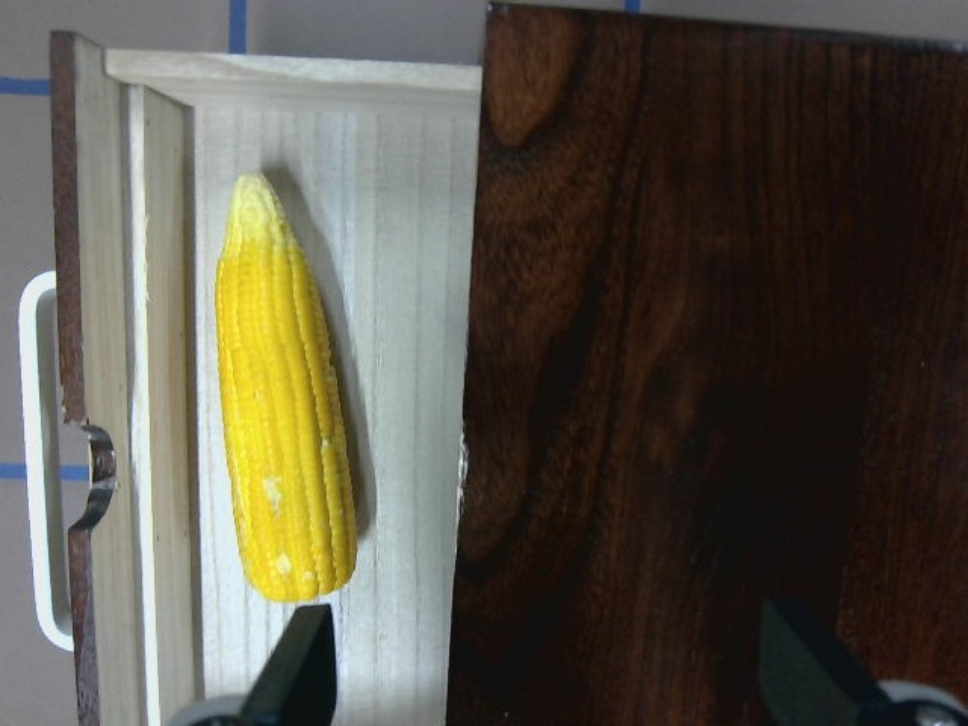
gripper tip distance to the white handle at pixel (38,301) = 24.7 centimetres.
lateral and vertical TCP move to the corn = Left 9.9 centimetres, then up 3.8 centimetres.
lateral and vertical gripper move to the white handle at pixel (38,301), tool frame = Left 19.7 centimetres, then up 6.9 centimetres.
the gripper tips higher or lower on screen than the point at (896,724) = Higher.
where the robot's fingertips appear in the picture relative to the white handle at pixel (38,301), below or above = Below.
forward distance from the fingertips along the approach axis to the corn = 13.1 centimetres.
